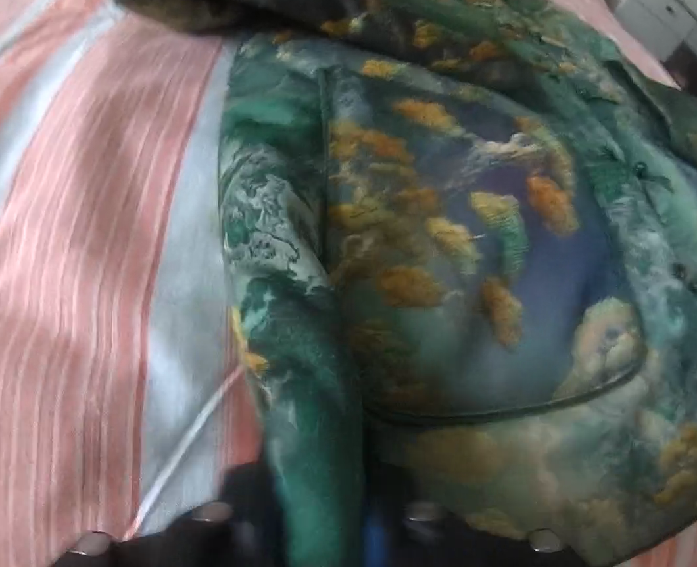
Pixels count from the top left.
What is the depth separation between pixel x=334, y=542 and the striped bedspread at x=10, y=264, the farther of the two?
1.5 in

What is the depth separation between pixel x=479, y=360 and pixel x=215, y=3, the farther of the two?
2.5 in

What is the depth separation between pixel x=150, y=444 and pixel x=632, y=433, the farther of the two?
0.9 in

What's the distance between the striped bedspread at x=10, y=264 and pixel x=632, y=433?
9.7 in

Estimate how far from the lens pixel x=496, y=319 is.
5.3 in

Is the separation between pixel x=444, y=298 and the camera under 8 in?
yes

